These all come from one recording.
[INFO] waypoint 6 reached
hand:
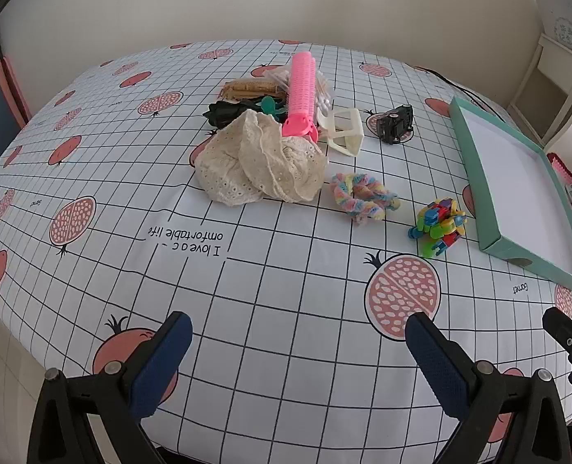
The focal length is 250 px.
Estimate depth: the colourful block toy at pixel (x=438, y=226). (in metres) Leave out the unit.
0.163
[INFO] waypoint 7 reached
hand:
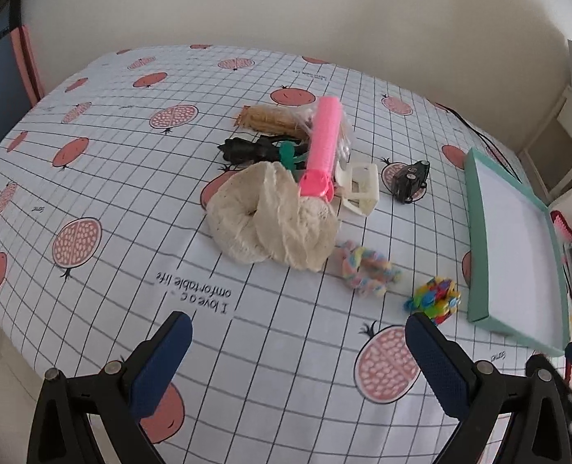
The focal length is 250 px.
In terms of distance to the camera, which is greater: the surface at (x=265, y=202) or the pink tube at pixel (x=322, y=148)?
pink tube at pixel (x=322, y=148)
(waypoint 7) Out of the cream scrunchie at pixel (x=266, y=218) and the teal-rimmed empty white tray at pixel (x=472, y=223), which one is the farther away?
teal-rimmed empty white tray
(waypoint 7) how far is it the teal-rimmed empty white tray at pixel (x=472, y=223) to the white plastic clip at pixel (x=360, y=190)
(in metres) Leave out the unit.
0.170
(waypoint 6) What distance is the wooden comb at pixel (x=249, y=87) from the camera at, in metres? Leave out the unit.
0.278
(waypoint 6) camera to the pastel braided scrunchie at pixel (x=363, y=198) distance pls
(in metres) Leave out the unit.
0.187
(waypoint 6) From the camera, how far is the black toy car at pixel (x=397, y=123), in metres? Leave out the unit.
0.239
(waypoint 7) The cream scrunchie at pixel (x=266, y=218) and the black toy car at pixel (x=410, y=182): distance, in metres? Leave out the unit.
0.165
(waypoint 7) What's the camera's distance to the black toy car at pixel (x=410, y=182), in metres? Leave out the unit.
0.240
